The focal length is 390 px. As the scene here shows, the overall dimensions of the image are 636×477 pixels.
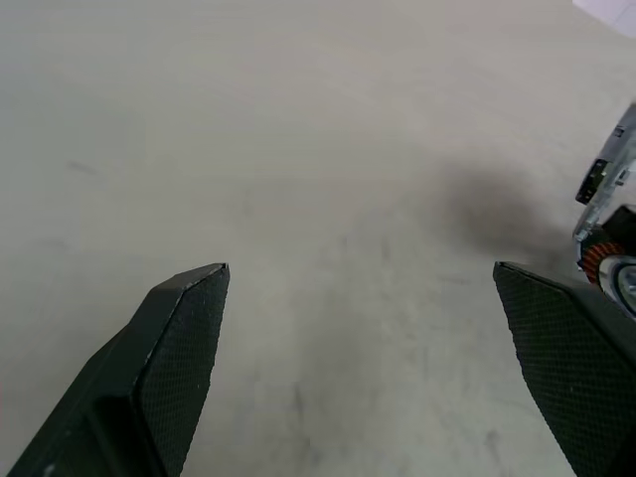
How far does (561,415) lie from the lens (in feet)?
0.238

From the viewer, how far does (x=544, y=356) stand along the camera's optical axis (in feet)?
0.258

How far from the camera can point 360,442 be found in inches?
5.42

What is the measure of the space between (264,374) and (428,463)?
67mm

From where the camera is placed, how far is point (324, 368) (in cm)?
15.1

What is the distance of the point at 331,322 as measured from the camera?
6.50 inches

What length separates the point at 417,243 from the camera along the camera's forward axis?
0.206 m

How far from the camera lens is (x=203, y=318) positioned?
82 mm

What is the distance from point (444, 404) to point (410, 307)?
0.144 feet

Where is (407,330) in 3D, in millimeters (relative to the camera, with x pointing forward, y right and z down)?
(172, 40, 39)

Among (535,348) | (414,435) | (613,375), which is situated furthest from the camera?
(414,435)

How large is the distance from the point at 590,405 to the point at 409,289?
0.122 metres

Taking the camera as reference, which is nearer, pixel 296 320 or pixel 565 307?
pixel 565 307

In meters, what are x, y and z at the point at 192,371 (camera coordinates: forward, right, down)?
(0.074, -0.024, 0.025)

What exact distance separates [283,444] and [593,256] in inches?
6.85

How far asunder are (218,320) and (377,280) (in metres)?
0.105

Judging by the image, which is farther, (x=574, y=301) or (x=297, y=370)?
(x=297, y=370)

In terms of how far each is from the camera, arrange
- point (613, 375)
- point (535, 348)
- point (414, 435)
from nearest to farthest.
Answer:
point (613, 375) < point (535, 348) < point (414, 435)

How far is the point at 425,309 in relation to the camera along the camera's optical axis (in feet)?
0.595

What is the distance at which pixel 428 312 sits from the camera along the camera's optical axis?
0.181m

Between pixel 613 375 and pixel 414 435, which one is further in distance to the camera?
pixel 414 435

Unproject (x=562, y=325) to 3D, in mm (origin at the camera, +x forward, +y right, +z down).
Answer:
(73, 46, 16)
